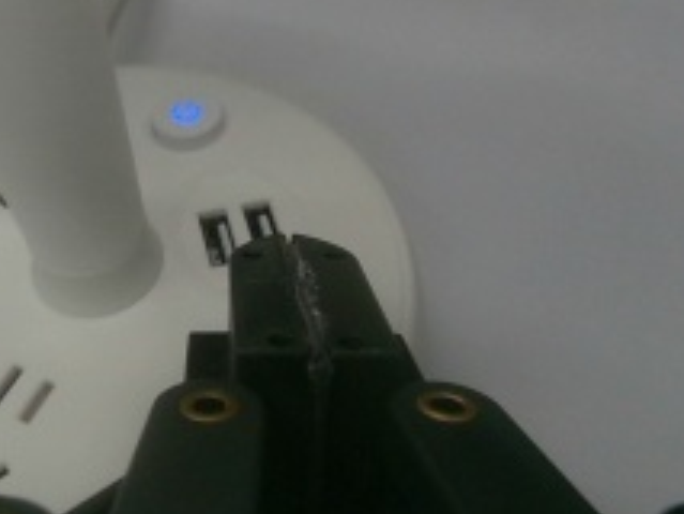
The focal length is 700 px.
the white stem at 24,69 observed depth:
7.6 cm
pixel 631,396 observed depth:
15.2 cm
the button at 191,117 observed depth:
14.4 cm
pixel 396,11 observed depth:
22.4 cm
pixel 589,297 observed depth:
16.6 cm
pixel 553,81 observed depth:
20.9 cm
